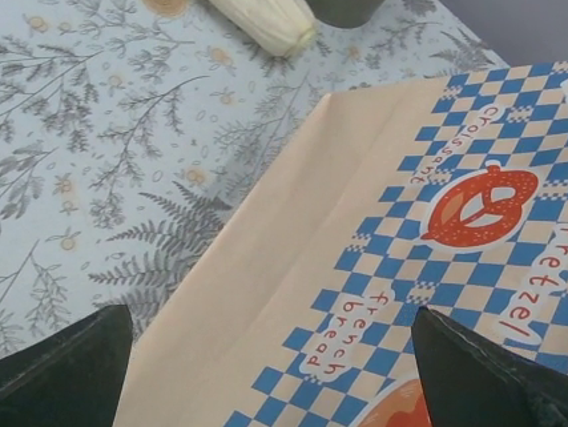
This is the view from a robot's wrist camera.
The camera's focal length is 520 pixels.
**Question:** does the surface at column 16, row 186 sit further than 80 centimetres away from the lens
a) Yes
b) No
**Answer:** b

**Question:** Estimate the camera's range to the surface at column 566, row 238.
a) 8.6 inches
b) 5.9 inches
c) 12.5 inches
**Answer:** a

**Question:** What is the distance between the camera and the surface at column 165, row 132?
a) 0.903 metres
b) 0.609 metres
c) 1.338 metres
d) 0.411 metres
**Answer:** d

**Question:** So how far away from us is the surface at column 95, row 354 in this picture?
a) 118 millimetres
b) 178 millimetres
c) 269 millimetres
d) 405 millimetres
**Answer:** a

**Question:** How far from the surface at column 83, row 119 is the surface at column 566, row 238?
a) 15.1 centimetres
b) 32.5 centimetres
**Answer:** b

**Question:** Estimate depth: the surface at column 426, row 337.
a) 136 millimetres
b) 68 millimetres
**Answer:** a

